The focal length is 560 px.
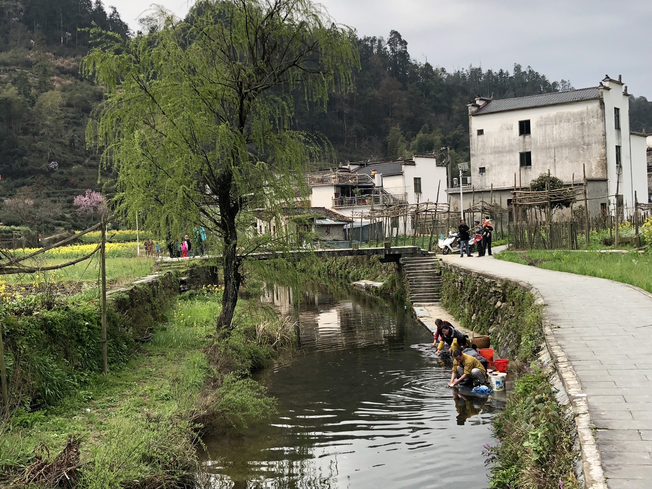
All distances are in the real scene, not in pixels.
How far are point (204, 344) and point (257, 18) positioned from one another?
24.4ft

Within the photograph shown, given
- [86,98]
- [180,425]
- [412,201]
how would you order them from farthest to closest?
[86,98]
[412,201]
[180,425]

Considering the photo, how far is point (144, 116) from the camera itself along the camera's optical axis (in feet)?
38.6

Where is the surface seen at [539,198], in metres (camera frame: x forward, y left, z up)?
(25.70, -9.80, 2.10)

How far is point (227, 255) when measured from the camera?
12.5 metres

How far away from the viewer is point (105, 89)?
40.0 ft

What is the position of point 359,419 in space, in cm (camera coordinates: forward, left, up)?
(1009, -61, -315)

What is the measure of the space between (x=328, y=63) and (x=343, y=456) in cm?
805

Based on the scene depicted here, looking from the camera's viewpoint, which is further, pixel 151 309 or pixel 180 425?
pixel 151 309

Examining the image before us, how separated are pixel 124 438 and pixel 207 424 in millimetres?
2342

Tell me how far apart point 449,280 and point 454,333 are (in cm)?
977

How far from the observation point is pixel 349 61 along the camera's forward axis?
40.3ft

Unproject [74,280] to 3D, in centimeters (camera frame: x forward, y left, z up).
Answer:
(1430, 641, -91)

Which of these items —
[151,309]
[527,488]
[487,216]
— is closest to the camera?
[527,488]

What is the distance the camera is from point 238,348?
13125 millimetres

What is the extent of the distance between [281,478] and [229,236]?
5.82 metres

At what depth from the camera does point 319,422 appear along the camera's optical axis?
1008cm

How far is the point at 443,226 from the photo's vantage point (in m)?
36.5

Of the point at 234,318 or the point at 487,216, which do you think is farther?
the point at 487,216

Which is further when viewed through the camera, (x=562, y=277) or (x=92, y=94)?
(x=92, y=94)

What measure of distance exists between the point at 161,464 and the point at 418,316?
15.0m

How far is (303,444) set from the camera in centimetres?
905

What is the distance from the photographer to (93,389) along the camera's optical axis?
9.27 m
